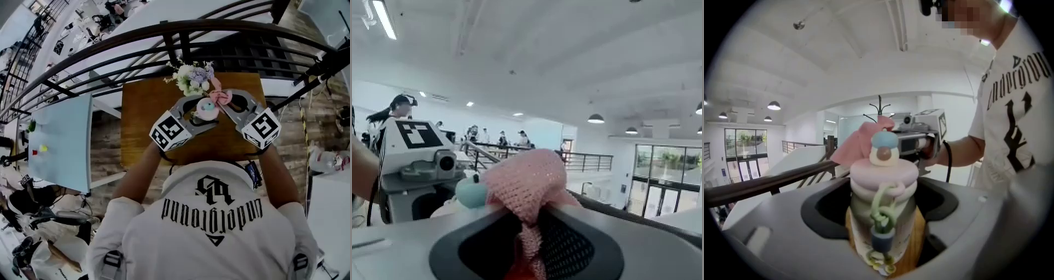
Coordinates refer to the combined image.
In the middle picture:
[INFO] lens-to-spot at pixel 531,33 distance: 2.96 meters
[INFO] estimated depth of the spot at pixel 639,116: 5.71 meters
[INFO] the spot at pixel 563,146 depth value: 6.33 meters
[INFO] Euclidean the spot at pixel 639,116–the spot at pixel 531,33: 5.85 meters
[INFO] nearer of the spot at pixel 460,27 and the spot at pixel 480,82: the spot at pixel 460,27
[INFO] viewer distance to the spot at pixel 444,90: 3.87 meters
